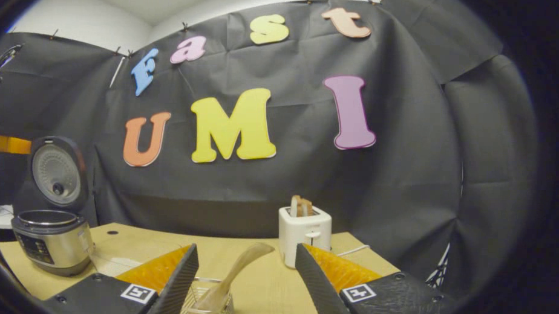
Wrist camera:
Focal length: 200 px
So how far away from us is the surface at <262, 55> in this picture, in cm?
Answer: 77 centimeters from the camera.
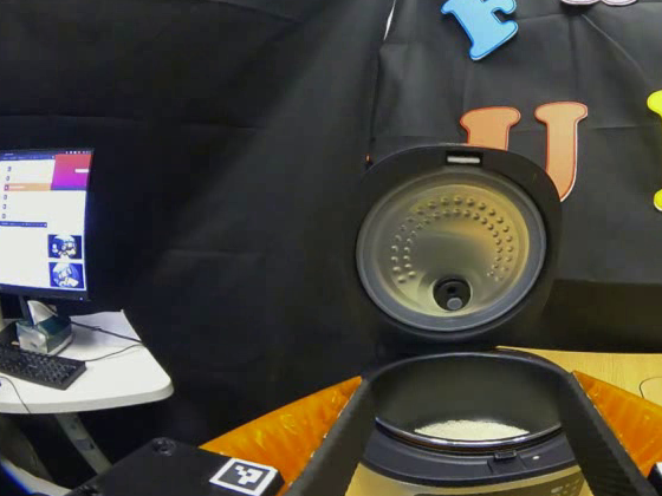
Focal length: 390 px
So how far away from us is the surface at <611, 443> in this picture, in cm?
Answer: 7 centimeters from the camera.
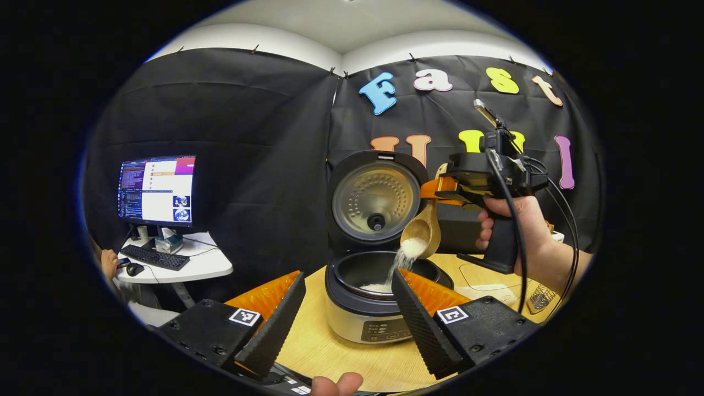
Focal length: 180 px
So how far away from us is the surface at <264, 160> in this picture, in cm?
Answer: 77 centimeters from the camera.
